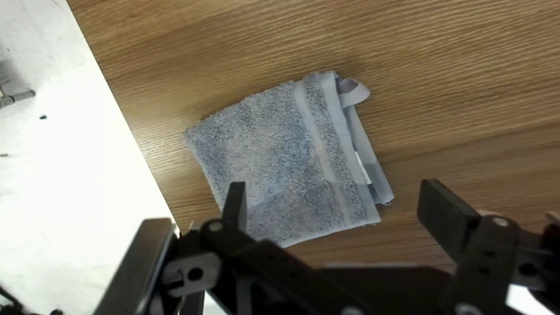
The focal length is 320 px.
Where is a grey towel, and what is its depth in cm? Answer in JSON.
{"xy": [282, 142], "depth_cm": 31.8}
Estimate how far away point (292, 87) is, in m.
0.295
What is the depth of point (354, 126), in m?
0.306
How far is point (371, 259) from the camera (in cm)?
37.9
